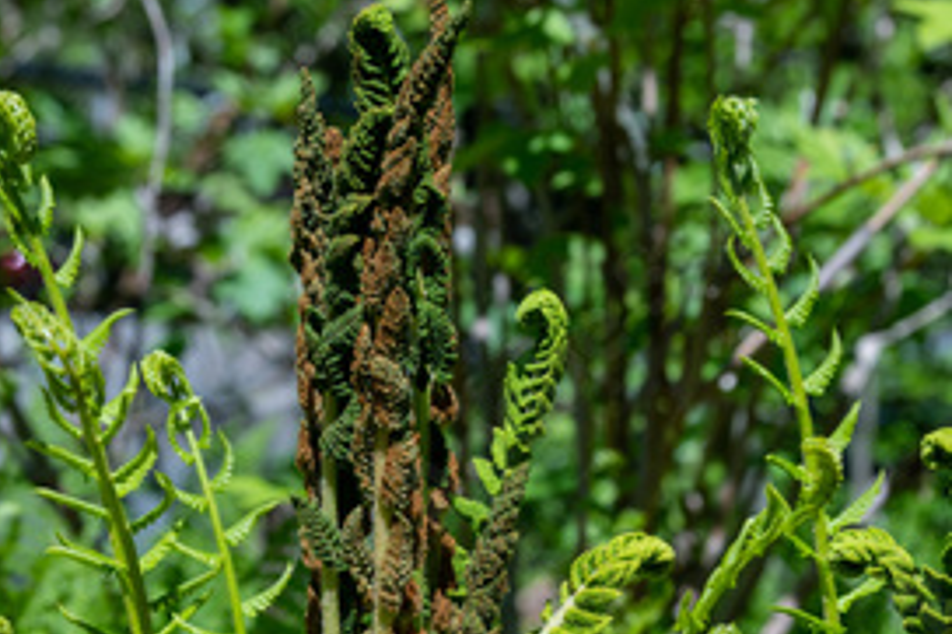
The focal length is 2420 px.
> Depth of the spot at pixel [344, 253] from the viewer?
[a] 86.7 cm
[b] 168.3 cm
a
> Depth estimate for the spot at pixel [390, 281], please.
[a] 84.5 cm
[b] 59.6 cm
a
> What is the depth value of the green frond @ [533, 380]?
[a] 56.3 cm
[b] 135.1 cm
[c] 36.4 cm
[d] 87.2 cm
d
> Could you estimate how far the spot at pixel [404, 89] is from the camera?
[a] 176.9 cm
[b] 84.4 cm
b
